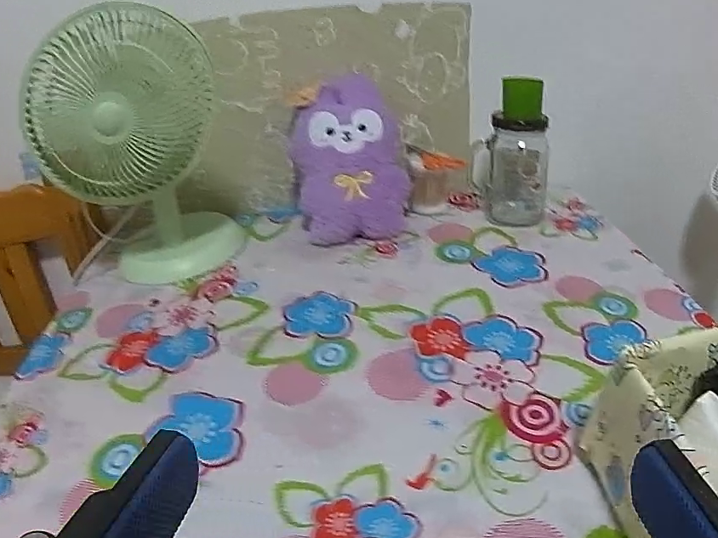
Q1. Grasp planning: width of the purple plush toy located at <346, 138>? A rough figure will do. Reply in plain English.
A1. The purple plush toy located at <346, 138>: about 13 centimetres.

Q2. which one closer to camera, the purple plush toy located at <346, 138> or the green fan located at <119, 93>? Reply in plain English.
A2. The closer one is the green fan.

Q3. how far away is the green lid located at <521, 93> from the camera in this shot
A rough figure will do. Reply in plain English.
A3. Approximately 59 centimetres.

